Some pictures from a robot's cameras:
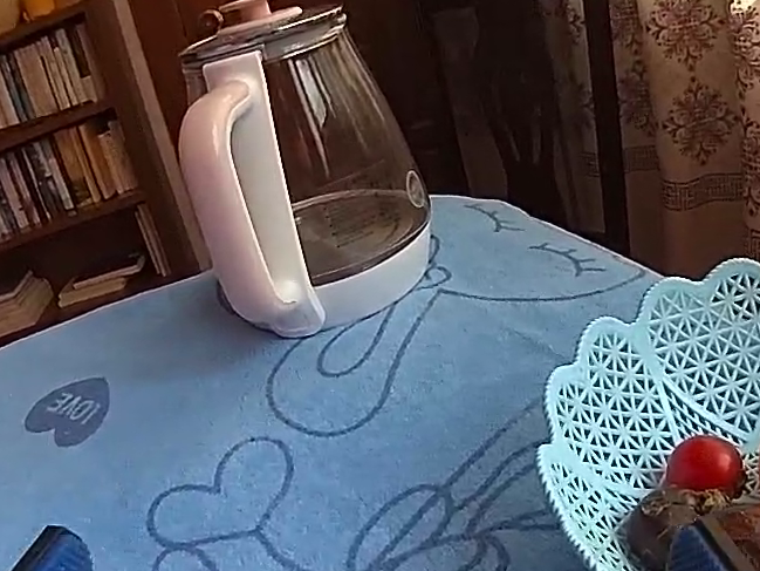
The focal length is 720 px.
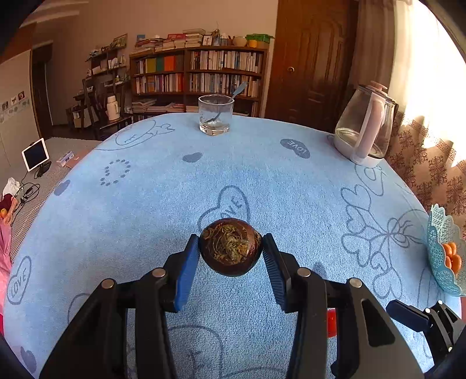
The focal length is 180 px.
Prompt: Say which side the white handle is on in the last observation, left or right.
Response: right

